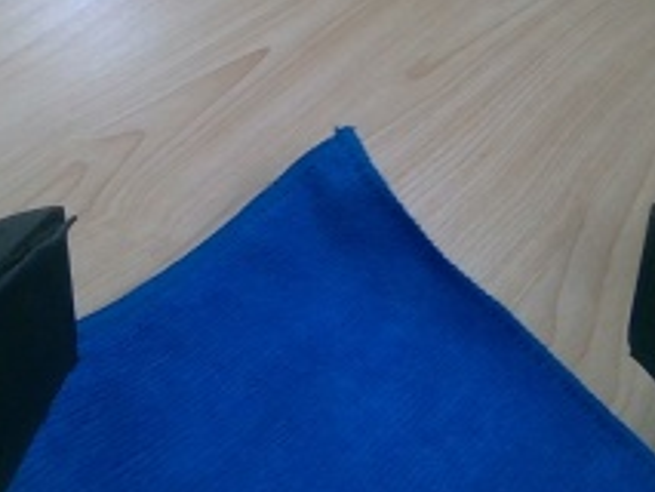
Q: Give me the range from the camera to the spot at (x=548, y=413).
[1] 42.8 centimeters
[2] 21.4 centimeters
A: 2
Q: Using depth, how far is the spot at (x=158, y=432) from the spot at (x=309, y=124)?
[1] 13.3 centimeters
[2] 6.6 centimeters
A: 1
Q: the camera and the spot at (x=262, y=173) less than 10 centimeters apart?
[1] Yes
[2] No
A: 2
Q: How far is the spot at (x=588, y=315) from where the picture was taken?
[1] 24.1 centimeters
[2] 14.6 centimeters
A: 1
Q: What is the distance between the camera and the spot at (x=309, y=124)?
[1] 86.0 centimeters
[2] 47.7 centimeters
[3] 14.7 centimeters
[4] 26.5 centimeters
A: 4
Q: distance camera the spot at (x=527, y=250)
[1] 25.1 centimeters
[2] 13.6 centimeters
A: 1
